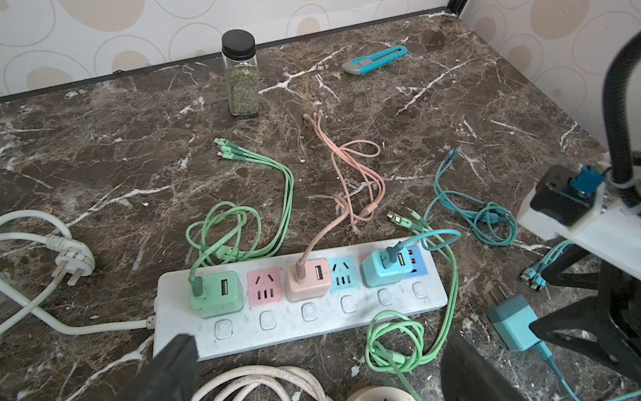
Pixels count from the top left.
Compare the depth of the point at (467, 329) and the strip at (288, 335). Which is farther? point at (467, 329)
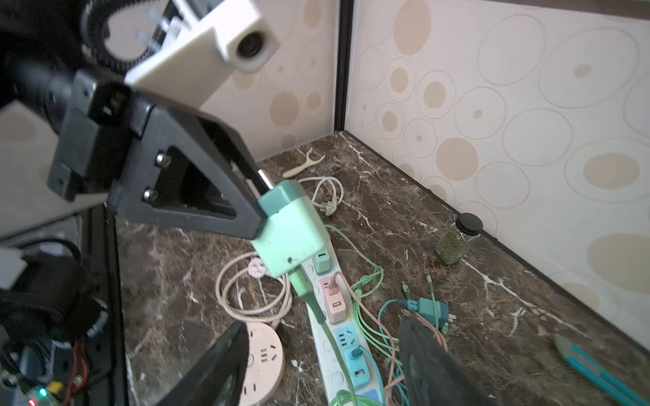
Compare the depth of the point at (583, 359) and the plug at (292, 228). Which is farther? point at (583, 359)
